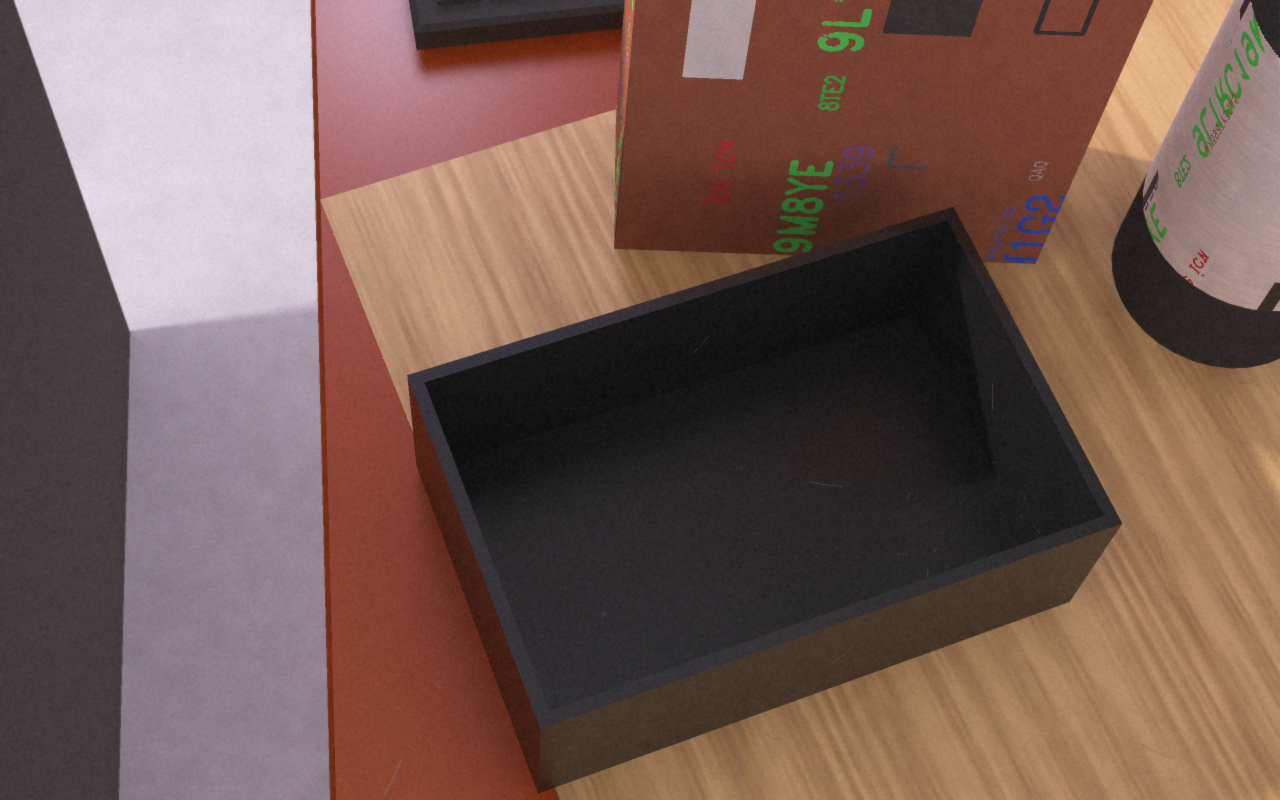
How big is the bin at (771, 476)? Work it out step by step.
Physical span ≈ 19.0 cm
Opposite edges: (462, 588), (1044, 378)
Span in the image = √((1044 - 462)² + (588 - 378)²) = 619 px
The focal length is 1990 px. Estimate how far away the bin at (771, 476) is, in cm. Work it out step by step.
Depth = focal length · physical span / span in the image = 1990 · 19.0 / 619 = 61.1 cm
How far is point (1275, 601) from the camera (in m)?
0.651
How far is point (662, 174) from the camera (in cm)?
65.6
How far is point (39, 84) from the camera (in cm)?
135.2
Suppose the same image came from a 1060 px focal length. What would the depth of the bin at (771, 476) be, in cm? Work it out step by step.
Depth = focal length · physical span / span in the image = 1060 · 19.0 / 619 = 32.5 cm
